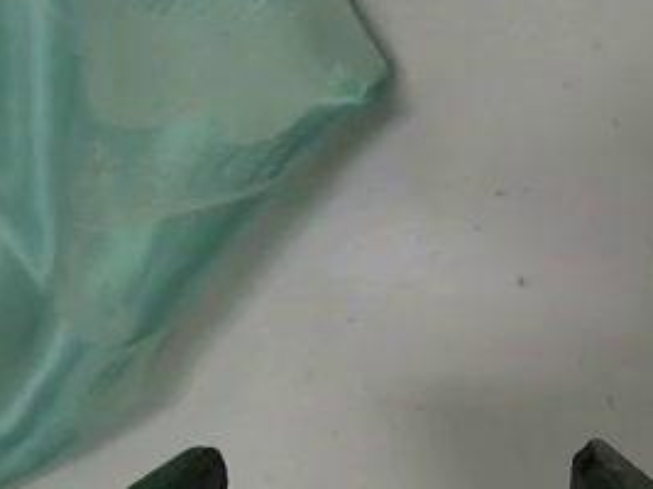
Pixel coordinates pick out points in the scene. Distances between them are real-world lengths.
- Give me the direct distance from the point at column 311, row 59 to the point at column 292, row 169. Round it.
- 2 centimeters
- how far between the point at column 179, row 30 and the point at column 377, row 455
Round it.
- 10 centimeters
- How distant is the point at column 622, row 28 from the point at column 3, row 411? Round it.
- 22 centimeters
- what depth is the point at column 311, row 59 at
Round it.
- 19 centimeters
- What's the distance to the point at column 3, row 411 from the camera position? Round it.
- 30 centimeters
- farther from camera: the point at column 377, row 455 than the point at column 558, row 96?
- yes
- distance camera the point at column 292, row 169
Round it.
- 20 centimeters
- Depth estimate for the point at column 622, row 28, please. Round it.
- 15 centimeters
